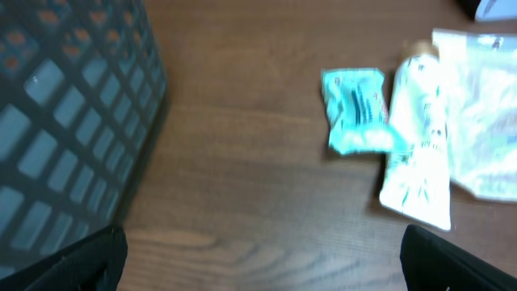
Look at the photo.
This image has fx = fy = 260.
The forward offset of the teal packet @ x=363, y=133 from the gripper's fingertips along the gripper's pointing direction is 18.1 cm.
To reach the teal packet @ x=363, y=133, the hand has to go right.
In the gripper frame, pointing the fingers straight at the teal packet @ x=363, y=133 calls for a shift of 10.9 cm to the right and 3.7 cm down.
